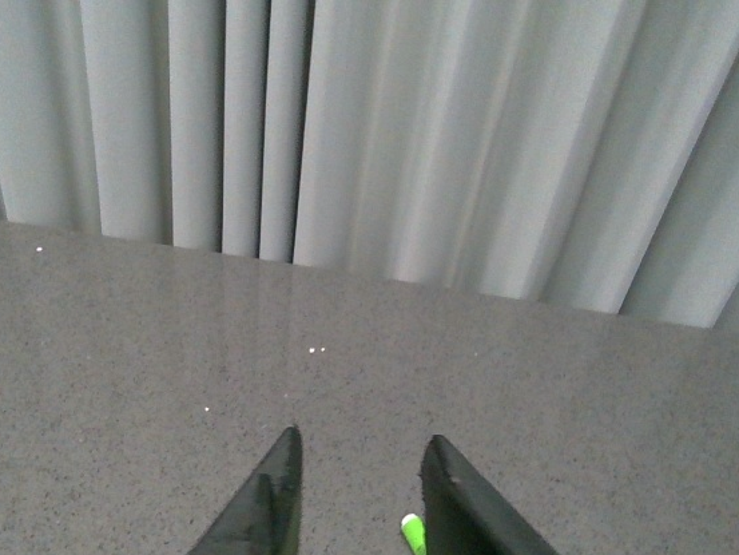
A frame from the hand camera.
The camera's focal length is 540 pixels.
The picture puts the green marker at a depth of 361 millimeters.
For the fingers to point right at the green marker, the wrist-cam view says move down.
